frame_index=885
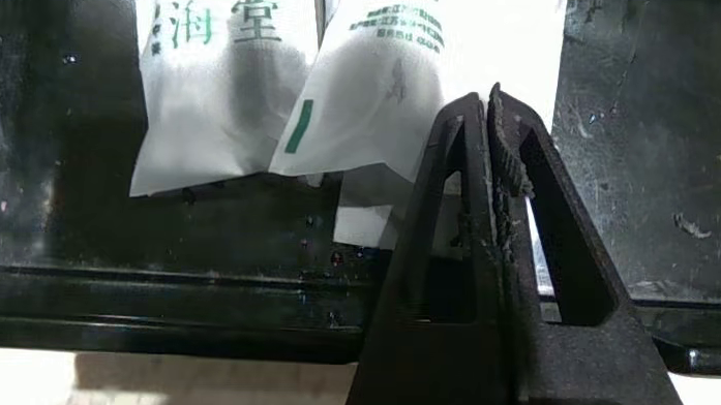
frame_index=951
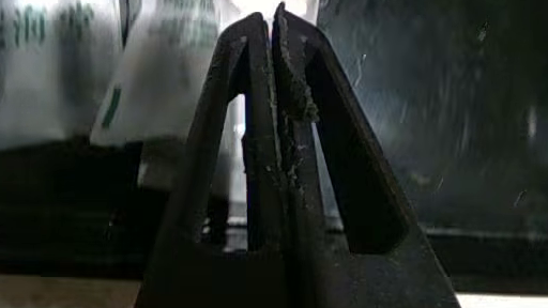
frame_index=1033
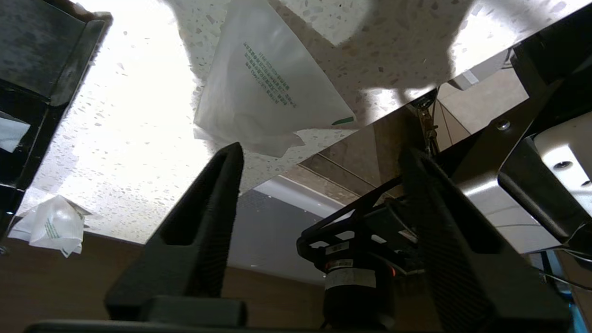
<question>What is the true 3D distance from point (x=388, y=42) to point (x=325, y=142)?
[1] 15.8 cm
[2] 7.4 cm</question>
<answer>2</answer>
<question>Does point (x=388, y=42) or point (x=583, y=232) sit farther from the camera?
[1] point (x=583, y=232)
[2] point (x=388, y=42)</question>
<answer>1</answer>
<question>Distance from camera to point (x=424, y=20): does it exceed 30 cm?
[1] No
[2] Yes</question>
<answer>1</answer>
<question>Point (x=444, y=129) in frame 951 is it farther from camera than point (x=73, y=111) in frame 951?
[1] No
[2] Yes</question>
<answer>2</answer>
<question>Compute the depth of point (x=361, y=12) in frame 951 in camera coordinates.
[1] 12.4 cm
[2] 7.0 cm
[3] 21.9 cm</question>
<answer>3</answer>
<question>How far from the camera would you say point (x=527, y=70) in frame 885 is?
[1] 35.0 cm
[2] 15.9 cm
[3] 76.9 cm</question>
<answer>2</answer>
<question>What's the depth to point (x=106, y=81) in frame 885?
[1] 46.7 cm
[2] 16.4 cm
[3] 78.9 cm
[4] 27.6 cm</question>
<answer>2</answer>
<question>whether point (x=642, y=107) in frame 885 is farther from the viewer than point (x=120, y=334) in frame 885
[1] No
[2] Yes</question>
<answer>2</answer>
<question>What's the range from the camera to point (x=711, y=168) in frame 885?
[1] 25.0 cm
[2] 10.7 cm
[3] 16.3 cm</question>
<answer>3</answer>
